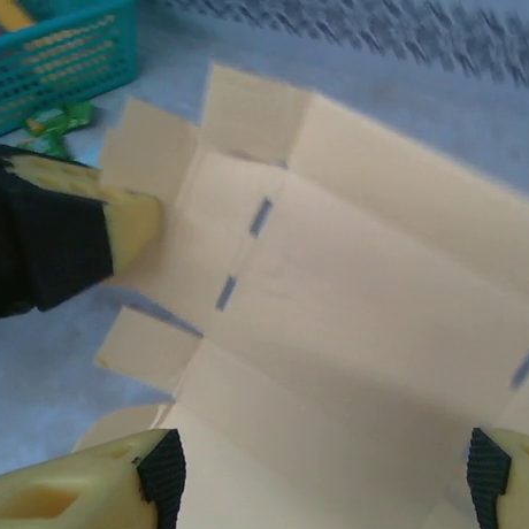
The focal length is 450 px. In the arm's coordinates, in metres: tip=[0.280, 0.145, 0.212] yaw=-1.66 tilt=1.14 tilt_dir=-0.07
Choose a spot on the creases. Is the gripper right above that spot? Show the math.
Creases: pixel (347, 397)
Where the gripper would land: below the picture
Offset right in the picture ~ 0.006 m
Offset up in the picture ~ 0.067 m
Picture right, in the arm's axes = (cos(yaw), sin(yaw)) = (cos(-1.66), sin(-1.66)) = (-0.089, -0.996)
Picture up, in the arm's axes = (-sin(yaw), cos(yaw)) = (0.996, -0.089)
Move = offset right * picture right + offset up * picture up = 0.006 * (-0.089, -0.996) + 0.067 * (0.996, -0.089) = (0.066, -0.012) m
Target = tip + move = (0.280, 0.145) + (0.066, -0.012) = (0.346, 0.133) m
Length of the move = sqrt(0.066**2 + (-0.012)**2) = 0.067 m
Lined up (within 0.02 m)? 0.067 >= 0.02, so no
